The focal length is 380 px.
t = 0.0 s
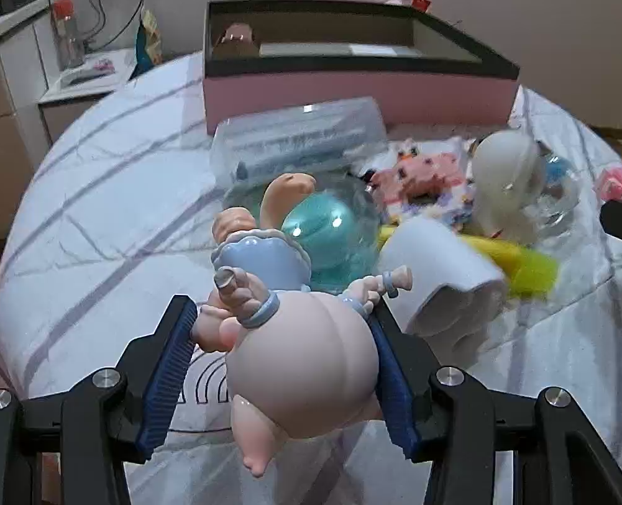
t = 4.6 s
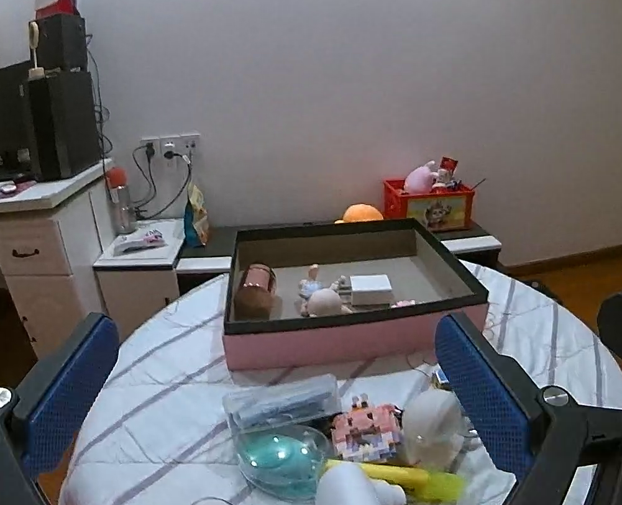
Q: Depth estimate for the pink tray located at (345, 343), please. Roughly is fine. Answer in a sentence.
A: The range from the camera to the pink tray located at (345, 343) is 0.37 m.
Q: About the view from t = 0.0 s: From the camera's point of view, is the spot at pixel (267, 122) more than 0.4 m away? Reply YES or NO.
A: NO.
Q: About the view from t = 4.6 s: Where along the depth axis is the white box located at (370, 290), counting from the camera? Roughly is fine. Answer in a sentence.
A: The camera is separated from the white box located at (370, 290) by 0.46 m.
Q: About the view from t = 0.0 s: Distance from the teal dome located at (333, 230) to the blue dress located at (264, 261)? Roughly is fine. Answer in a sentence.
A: The straight-line distance between the blue dress located at (264, 261) and the teal dome located at (333, 230) is 0.07 m.
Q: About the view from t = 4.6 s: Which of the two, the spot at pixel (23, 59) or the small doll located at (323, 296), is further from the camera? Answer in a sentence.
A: Between the spot at pixel (23, 59) and the small doll located at (323, 296), the greater distance from the camera belongs to the spot at pixel (23, 59).
